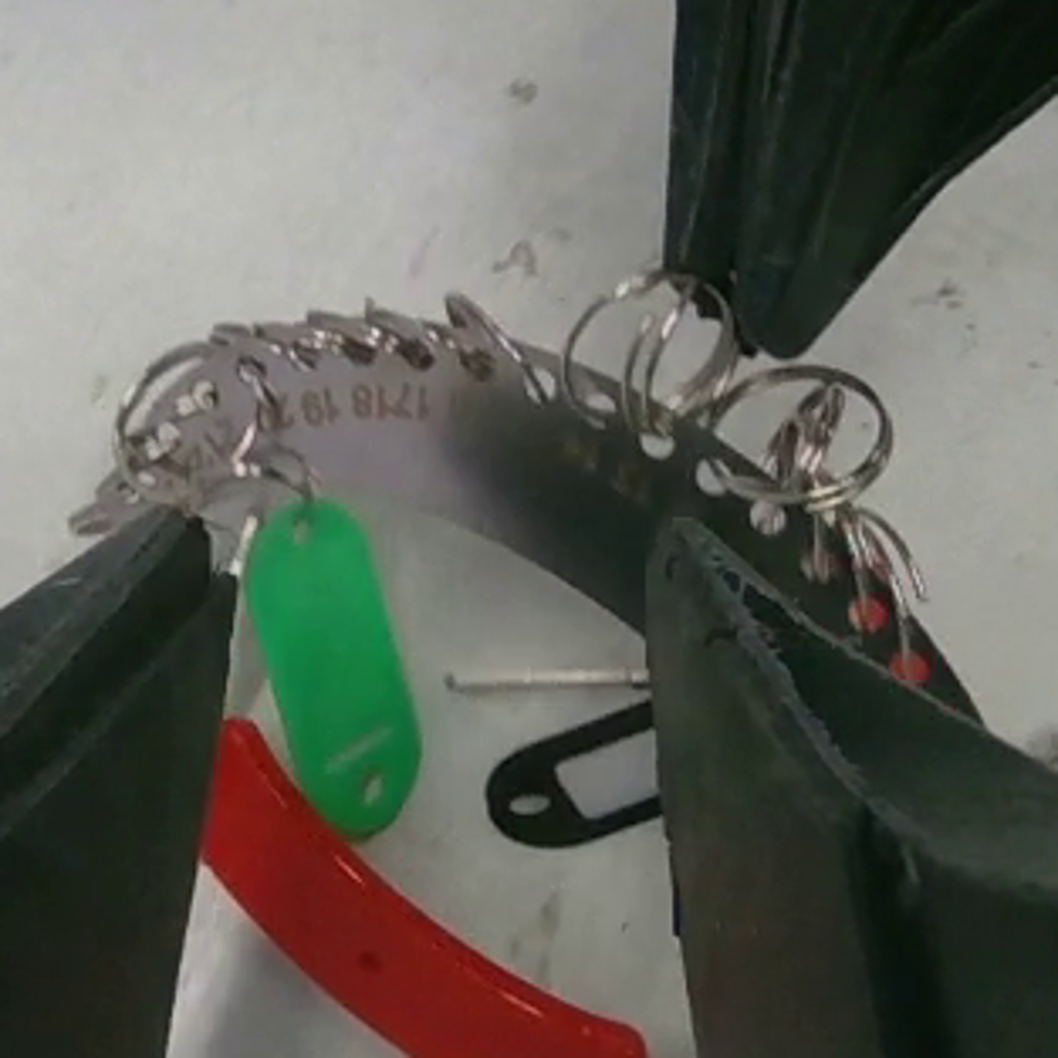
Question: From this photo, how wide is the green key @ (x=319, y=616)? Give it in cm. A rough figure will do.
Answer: 2 cm.

